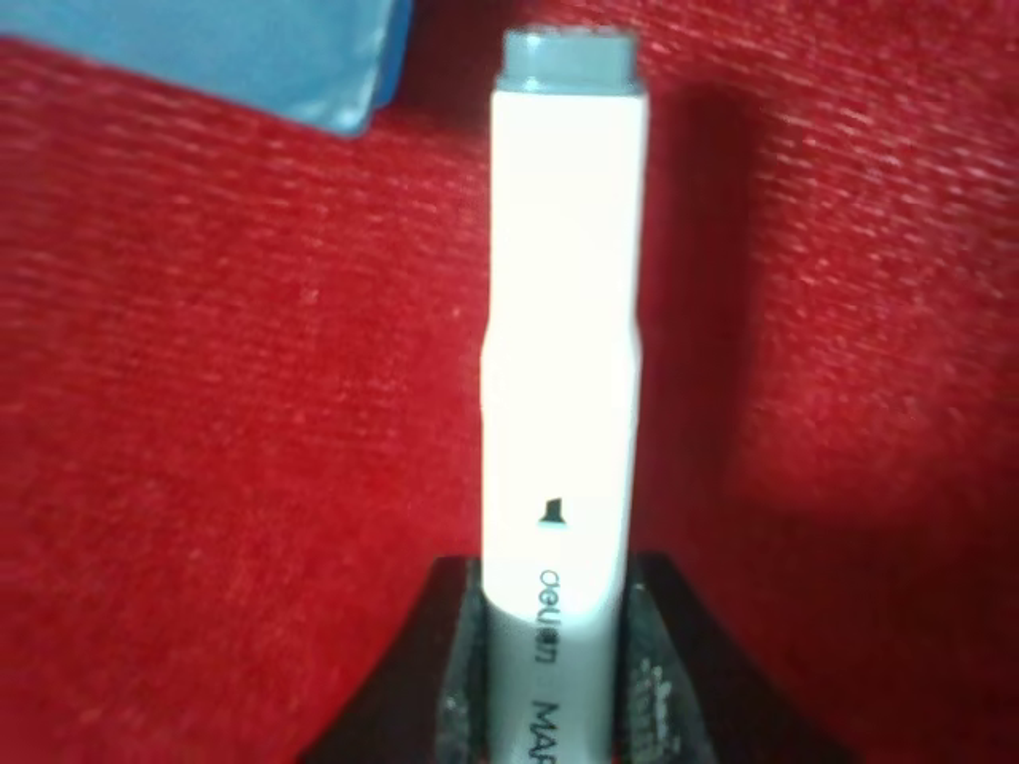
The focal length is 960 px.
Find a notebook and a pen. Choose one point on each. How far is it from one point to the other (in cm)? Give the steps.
Notebook: at (241, 56), depth: about 10.1 cm
Pen: at (561, 365), depth: about 9.4 cm
Difference in the image plane: about 4.6 cm
Depth difference = 10.1 - 9.4 = 0.7 cm
Distance = sqrt(difference in the image plane^2 + depth difference^2) = sqrt(4.6^2 + 0.7^2) = 4.7 cm
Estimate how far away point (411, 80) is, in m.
0.12
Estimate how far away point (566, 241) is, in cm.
9.0
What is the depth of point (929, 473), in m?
0.14
